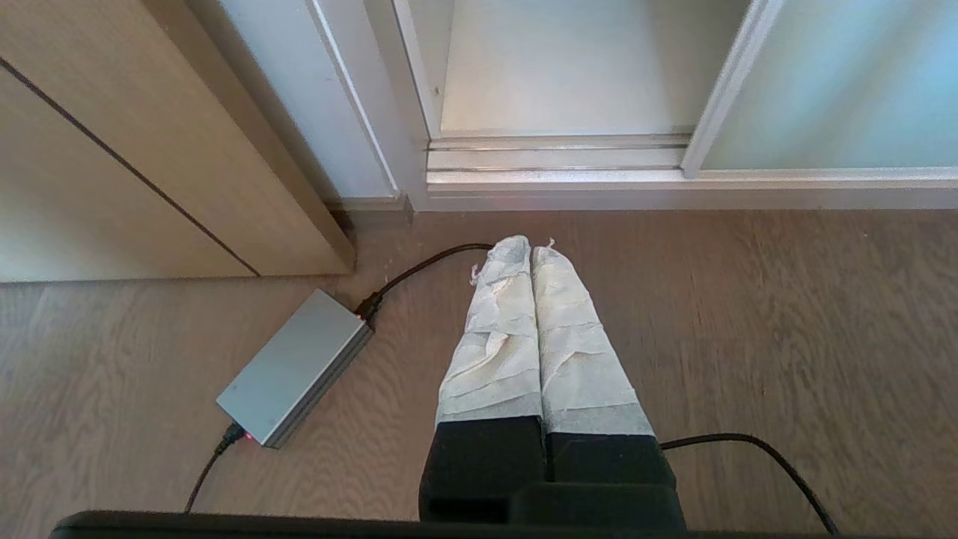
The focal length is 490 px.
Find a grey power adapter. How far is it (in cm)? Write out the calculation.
Location: (274, 391)
Edge pixels: (243, 428), (348, 310)
Size in the image = sqrt((348 - 243)^2 + (428 - 310)^2) = 158 px
Real size: about 20.6 cm
Distance = focal length * real size / size in the image = 490 * 20.6 / 158 = 63.9 cm
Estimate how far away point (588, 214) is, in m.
0.811
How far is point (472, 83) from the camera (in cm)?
85.1
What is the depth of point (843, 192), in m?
0.750
